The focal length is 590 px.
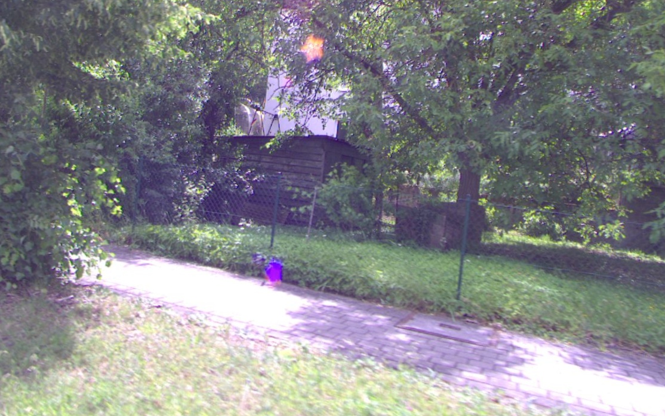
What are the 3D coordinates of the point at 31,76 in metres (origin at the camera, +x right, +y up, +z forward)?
(-2.86, 1.19, 5.26)

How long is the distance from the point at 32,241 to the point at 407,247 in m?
6.64

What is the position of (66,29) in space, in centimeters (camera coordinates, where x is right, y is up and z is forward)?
(-232, 149, 485)

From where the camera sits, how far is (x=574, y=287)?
8.78m

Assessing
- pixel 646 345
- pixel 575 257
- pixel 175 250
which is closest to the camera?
pixel 646 345

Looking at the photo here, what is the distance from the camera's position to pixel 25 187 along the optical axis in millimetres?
4695

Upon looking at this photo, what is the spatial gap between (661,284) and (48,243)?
10834mm

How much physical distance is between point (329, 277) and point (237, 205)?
268 inches

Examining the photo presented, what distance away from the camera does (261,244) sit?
9.00m

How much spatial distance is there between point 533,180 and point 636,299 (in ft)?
7.39

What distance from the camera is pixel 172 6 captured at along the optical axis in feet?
16.4

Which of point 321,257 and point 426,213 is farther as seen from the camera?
point 426,213

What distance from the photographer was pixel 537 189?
9758 mm

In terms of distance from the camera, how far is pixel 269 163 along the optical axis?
15.6m

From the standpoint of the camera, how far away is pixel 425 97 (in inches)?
436

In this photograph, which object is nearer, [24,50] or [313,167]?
[24,50]

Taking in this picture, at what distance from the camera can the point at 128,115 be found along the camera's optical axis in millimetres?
9466

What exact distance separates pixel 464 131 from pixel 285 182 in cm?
572

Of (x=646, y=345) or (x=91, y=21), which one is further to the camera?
(x=646, y=345)

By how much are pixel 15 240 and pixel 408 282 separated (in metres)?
4.25

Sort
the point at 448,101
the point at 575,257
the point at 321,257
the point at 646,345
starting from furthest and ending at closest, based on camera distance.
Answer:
1. the point at 575,257
2. the point at 448,101
3. the point at 321,257
4. the point at 646,345

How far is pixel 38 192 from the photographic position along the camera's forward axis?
537cm

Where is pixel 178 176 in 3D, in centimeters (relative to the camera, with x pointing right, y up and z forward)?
(-286, 57, 1062)
